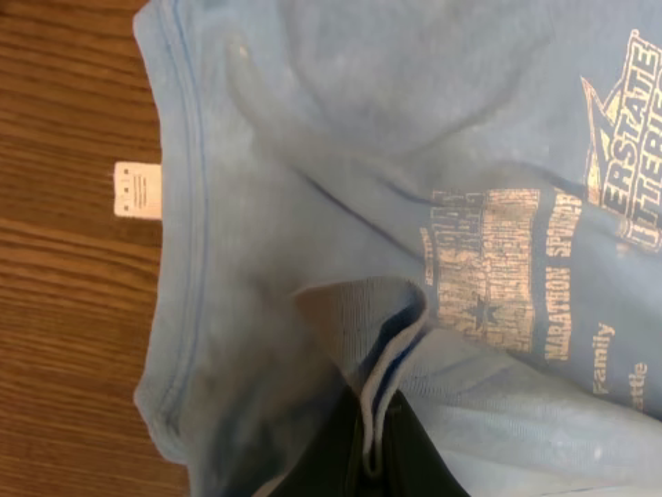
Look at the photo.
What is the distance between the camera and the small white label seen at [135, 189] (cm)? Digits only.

23

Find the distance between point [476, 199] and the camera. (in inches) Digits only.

8

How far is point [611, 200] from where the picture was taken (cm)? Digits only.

21

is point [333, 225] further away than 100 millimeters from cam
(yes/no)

Yes.

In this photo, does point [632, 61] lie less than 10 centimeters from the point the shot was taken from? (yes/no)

No.

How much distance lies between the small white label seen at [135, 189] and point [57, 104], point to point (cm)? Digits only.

5

